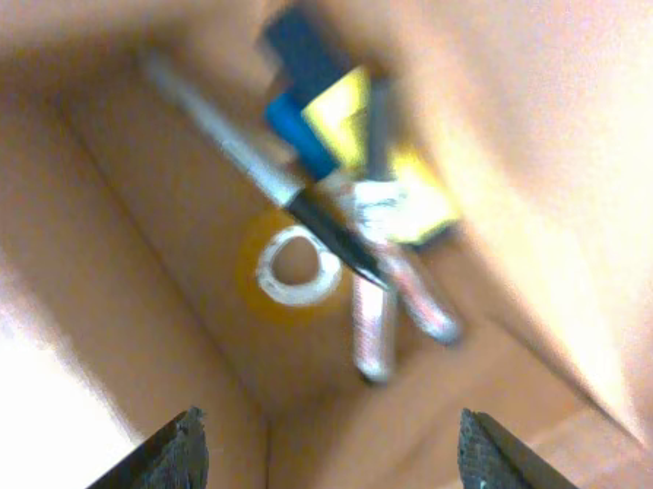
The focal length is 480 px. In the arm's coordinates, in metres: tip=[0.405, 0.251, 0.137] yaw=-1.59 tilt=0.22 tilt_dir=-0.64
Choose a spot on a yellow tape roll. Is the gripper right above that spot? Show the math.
Yellow tape roll: pixel (289, 270)
Spot straight below the gripper: (301, 260)
Error right in the image ≈ -0.006 m
Error up in the image ≈ -0.005 m
Image right, in the arm's axes = (cos(yaw), sin(yaw)) = (cos(-1.59), sin(-1.59)) = (-0.019, -1.000)
Image up, in the arm's axes = (-sin(yaw), cos(yaw)) = (1.000, -0.019)
Move = error right × image right + error up × image up = -0.006 × (-0.019, -1.000) + (-0.005) × (1.000, -0.019) = (-0.005, 0.006) m
New position = tip + move = (0.405, 0.251) + (-0.005, 0.006) = (0.400, 0.257) m
Distance to move = √((-0.005)² + 0.006²) = 0.008 m
Lined up (within 0.02 m)? 0.008 < 0.02, so yes
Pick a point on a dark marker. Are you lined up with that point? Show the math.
Dark marker: pixel (256, 165)
Spot straight below the gripper: (301, 260)
Error right in the image ≈ -0.020 m
Error up in the image ≈ 0.046 m
Image right, in the arm's axes = (cos(yaw), sin(yaw)) = (cos(-1.59), sin(-1.59)) = (-0.019, -1.000)
Image up, in the arm's axes = (-sin(yaw), cos(yaw)) = (1.000, -0.019)
Move = error right × image right + error up × image up = -0.020 × (-0.019, -1.000) + 0.046 × (1.000, -0.019) = (0.046, 0.019) m
New position = tip + move = (0.405, 0.251) + (0.046, 0.019) = (0.451, 0.270) m
Distance to move = √(0.046² + 0.019²) = 0.050 m
Lined up (within 0.02 m)? 0.050 ≥ 0.02, so no
